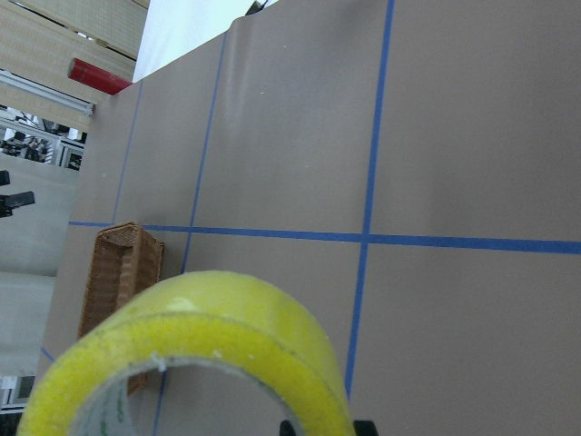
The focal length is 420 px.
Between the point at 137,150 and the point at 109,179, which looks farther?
the point at 109,179

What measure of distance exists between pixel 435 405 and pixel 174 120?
2.551 ft

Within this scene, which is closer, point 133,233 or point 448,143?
point 448,143

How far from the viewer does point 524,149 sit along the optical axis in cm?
37.4

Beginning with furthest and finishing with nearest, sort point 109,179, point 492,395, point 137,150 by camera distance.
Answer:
point 109,179
point 137,150
point 492,395

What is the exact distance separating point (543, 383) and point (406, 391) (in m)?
0.124

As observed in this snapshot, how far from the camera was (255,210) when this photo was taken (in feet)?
2.117

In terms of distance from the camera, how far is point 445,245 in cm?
40.9

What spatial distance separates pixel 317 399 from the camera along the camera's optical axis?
0.379ft

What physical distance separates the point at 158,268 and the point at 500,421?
2.132 ft

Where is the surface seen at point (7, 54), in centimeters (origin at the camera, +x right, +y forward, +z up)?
(-109.2, 160.7, 62.4)

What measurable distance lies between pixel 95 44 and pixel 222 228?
4.972 ft

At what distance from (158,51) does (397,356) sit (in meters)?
1.230

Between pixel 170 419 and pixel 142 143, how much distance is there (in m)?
0.647

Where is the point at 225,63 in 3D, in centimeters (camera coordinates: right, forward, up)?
(-12.7, 81.5, 29.9)

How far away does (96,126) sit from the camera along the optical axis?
4.491 ft

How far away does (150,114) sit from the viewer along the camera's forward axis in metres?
1.044

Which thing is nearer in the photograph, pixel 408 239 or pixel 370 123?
pixel 408 239

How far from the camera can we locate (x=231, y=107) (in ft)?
2.500

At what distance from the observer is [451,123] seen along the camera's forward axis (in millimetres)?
432

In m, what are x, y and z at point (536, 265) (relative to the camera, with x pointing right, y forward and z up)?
(0.204, 0.347, -0.041)

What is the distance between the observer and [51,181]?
6.148 feet

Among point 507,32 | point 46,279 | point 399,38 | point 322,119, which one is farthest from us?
point 46,279
